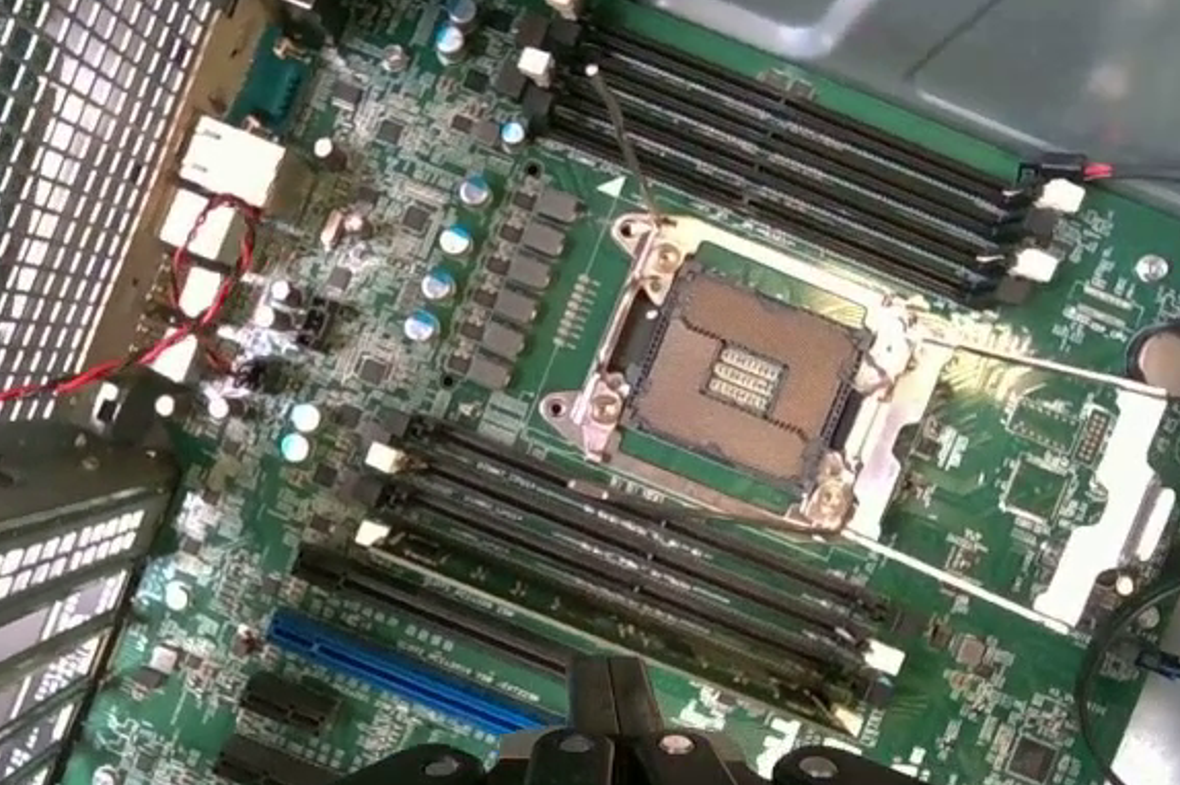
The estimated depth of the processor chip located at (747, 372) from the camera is 24 cm.
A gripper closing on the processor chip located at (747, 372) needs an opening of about 6 cm.
